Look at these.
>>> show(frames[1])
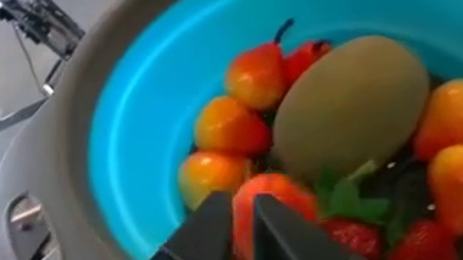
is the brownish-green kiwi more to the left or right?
right
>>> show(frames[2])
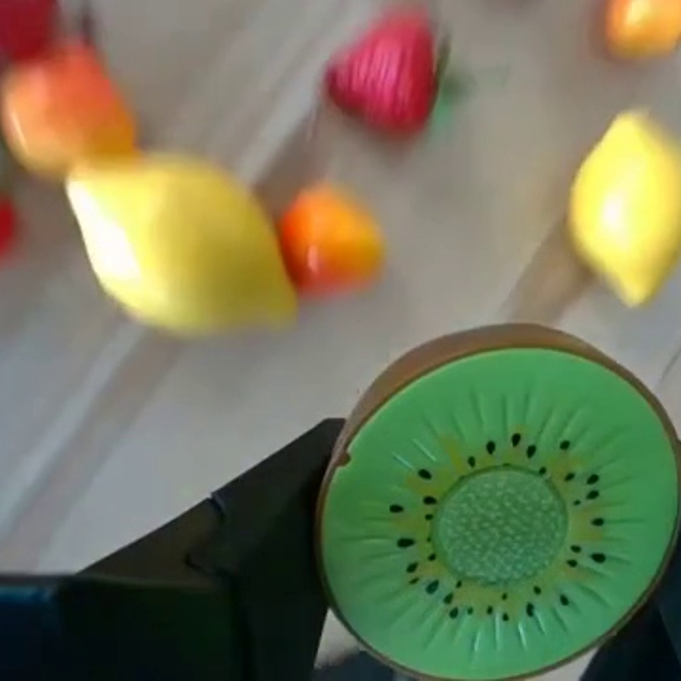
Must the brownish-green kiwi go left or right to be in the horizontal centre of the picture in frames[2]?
left
